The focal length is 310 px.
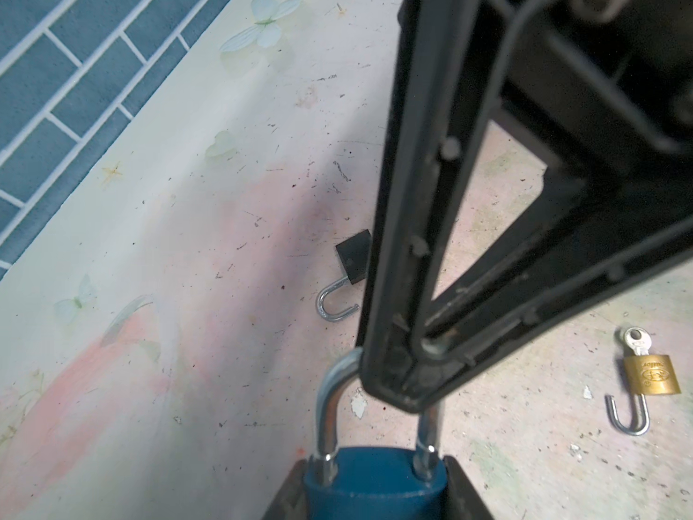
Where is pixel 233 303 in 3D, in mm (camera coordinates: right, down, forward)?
(-91, 35, 266)

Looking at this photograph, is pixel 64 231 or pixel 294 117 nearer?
pixel 294 117

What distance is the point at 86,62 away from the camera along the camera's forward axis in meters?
0.403

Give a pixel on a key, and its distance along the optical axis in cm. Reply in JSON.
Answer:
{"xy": [636, 341], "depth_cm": 16.7}

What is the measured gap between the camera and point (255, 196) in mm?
311

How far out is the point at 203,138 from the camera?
371 millimetres

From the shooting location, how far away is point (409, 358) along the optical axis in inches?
2.47

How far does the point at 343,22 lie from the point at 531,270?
1.384 feet

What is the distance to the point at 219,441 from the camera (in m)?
0.220

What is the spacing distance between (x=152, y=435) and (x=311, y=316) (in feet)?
0.464

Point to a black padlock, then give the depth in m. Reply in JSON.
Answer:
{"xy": [354, 262], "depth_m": 0.236}

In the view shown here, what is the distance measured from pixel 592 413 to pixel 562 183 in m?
0.160

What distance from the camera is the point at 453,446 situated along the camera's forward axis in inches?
6.92

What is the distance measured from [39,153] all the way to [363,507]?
19.42 inches

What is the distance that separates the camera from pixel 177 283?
293 millimetres

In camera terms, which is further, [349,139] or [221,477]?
[349,139]

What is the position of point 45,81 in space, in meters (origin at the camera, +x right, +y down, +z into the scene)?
(-0.314, -0.175, 0.380)

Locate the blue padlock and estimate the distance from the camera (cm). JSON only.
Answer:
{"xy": [374, 487], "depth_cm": 7.5}

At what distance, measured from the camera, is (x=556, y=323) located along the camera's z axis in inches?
2.23

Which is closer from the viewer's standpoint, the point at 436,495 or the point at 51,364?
the point at 436,495
